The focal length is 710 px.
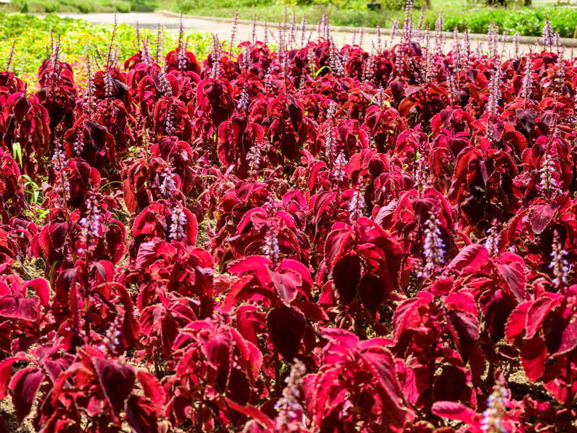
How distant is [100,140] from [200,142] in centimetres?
107

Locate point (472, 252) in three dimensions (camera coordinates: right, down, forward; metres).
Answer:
(0.56, 0.11, 2.16)

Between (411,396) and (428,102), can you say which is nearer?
(411,396)

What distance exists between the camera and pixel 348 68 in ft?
20.4

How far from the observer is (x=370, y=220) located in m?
2.37

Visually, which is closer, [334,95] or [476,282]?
[476,282]

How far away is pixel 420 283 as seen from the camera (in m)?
2.92

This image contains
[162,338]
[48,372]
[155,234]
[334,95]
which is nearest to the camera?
[48,372]

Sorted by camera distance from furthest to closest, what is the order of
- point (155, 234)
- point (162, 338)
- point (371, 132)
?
point (371, 132), point (155, 234), point (162, 338)

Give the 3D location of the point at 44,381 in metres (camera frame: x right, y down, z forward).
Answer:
(-0.83, 0.56, 2.42)

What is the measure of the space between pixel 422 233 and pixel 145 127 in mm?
2777

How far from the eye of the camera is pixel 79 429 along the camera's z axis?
1906 millimetres

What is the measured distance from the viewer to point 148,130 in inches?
245

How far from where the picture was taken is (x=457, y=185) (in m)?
3.34

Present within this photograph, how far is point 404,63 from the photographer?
5896mm

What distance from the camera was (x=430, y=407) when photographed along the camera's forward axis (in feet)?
6.86

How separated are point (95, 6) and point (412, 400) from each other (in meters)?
38.2

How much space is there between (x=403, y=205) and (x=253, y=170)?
1.34 m

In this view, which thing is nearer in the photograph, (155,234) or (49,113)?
(155,234)

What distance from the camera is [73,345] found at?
6.94 ft

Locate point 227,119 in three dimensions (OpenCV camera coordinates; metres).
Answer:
(-0.41, -0.65, 4.75)

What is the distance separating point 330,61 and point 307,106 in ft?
4.15

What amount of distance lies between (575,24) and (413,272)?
12.9 metres
